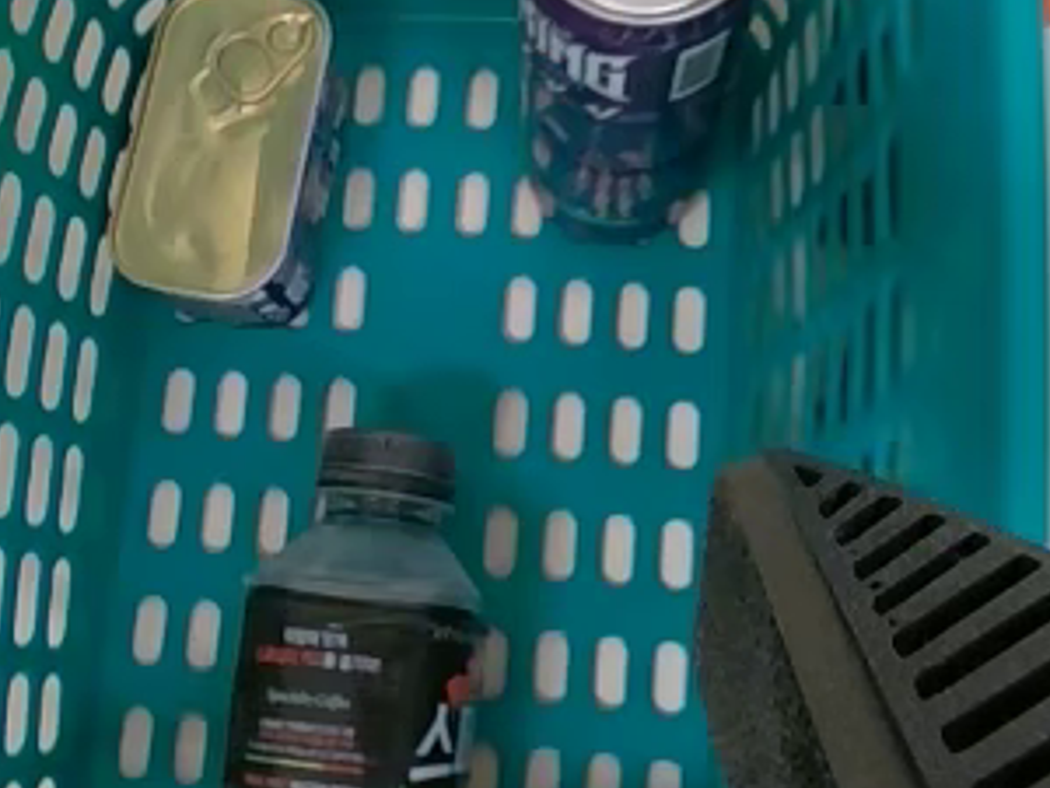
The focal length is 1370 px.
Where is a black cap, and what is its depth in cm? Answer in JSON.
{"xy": [393, 464], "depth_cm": 38.0}
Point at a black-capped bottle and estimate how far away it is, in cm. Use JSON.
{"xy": [348, 716], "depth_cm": 35.4}
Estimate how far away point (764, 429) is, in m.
0.383
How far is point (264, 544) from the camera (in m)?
0.438
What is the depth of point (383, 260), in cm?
45.2
